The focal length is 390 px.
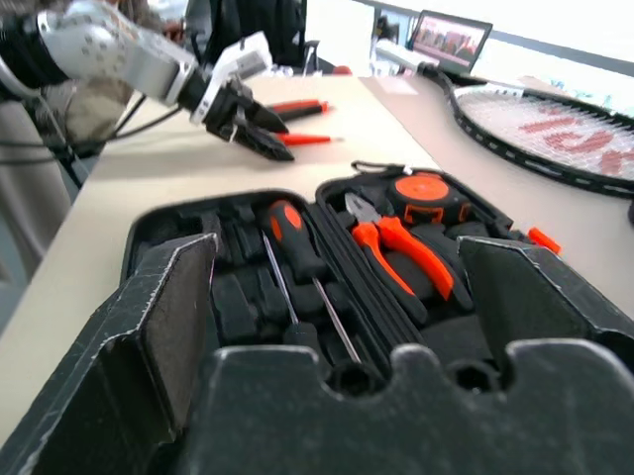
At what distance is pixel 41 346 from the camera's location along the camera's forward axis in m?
0.242

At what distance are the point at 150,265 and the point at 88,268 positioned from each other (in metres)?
0.265

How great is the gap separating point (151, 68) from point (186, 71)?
1.32 inches

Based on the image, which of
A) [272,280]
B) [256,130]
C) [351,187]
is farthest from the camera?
[256,130]

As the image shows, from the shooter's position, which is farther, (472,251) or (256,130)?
(256,130)

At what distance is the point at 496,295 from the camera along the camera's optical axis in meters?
0.086

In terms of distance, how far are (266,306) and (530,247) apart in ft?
0.604

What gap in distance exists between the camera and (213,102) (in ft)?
1.343

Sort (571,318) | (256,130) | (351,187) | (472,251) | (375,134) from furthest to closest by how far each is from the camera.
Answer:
1. (375,134)
2. (256,130)
3. (351,187)
4. (472,251)
5. (571,318)

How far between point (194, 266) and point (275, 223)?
8.82 inches

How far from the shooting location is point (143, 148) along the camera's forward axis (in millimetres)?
460

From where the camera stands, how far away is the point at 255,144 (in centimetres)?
44.2

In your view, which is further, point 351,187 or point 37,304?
point 351,187

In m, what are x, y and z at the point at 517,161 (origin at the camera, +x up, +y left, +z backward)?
(0.086, -0.245, -0.469)

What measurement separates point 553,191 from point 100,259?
45.3 cm

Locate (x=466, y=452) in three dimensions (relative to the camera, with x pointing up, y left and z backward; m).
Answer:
(-0.023, -0.016, -0.040)

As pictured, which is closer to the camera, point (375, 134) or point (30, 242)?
point (375, 134)

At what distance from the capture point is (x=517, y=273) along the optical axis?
7.7 centimetres

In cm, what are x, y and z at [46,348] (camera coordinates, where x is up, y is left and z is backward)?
(-7.2, 16.6, -24.1)

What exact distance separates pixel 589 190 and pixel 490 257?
0.436m

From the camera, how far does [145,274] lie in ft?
0.233

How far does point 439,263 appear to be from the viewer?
272 mm

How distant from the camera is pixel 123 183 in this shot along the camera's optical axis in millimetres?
396
